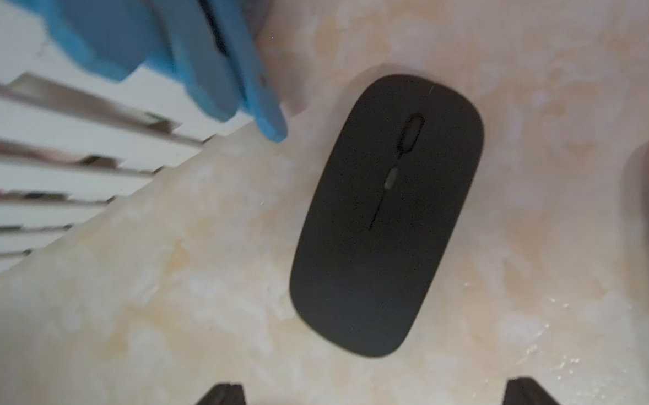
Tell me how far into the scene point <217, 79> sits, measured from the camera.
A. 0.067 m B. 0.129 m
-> B
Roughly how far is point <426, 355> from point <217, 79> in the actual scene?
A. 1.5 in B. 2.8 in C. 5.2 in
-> C
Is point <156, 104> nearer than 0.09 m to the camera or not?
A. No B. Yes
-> A
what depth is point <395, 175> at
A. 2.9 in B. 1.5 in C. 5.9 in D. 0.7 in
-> C
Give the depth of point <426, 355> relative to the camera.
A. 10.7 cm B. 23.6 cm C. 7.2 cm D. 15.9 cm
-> D
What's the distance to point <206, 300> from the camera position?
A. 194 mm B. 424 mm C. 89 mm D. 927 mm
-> A
